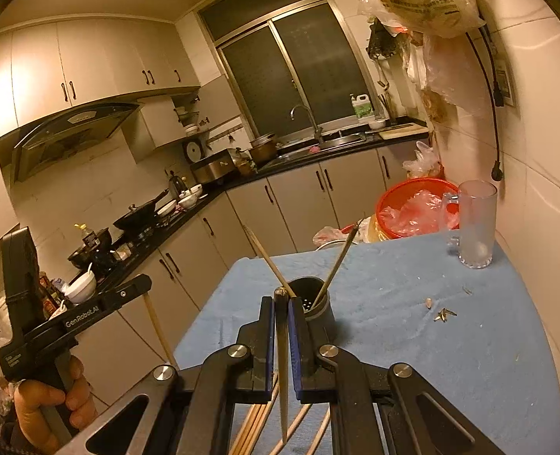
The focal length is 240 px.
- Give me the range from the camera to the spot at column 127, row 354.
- 2.6ft.
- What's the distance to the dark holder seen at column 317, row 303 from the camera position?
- 1.0ft.
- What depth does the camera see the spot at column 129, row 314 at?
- 2.9ft.
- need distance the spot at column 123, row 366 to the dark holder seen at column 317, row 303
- 3.3ft.
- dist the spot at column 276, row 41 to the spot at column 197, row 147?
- 4.0ft.
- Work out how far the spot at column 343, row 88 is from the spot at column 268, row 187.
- 3.4ft.
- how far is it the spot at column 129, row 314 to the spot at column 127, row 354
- 0.6ft.
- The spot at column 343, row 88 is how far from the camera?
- 5.5ft.
